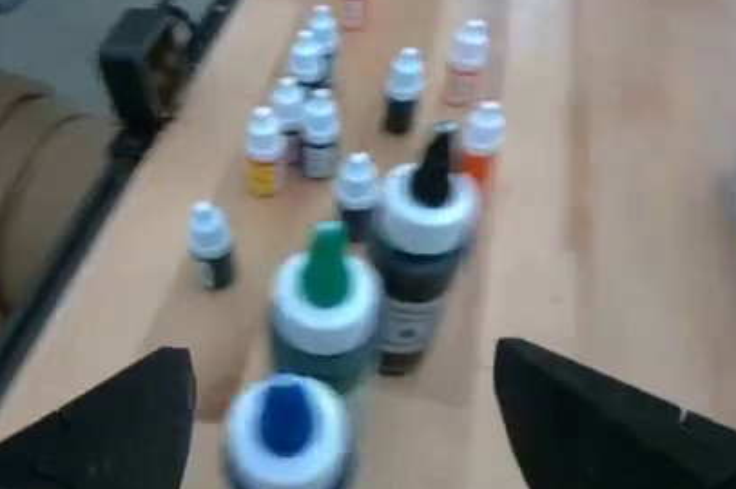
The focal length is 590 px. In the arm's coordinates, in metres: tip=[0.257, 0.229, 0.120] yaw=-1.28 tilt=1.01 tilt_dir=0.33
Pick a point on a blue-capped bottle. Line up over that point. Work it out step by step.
Blue-capped bottle: pixel (290, 462)
Spot straight below the gripper: (347, 439)
Error right in the picture ~ -0.013 m
Error up in the picture ~ -0.005 m
Picture right, in the arm's axes = (cos(yaw), sin(yaw)) = (cos(-1.28), sin(-1.28)) = (0.287, -0.958)
Picture up, in the arm's axes = (-sin(yaw), cos(yaw)) = (0.958, 0.287)
Move = error right * picture right + error up * picture up = -0.013 * (0.287, -0.958) + (-0.005) * (0.958, 0.287) = (-0.009, 0.011) m
Goal = tip + move = (0.257, 0.229) + (-0.009, 0.011) = (0.248, 0.240) m
Distance to move = sqrt((-0.009)**2 + 0.011**2) = 0.014 m
Lined up already (within 0.02 m)? 0.014 < 0.02, so yes
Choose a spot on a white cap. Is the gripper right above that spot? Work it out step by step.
White cap: pixel (406, 75)
Spot straight below the gripper: (347, 439)
Error right in the picture ~ 0.043 m
Error up in the picture ~ 0.207 m
Picture right, in the arm's axes = (cos(yaw), sin(yaw)) = (cos(-1.28), sin(-1.28)) = (0.287, -0.958)
Picture up, in the arm's axes = (-sin(yaw), cos(yaw)) = (0.958, 0.287)
Move = error right * picture right + error up * picture up = 0.043 * (0.287, -0.958) + 0.207 * (0.958, 0.287) = (0.211, 0.018) m
Goal = tip + move = (0.257, 0.229) + (0.211, 0.018) = (0.468, 0.247) m
Distance to move = sqrt(0.211**2 + 0.018**2) = 0.212 m
Lined up (within 0.02 m)? 0.212 >= 0.02, so no
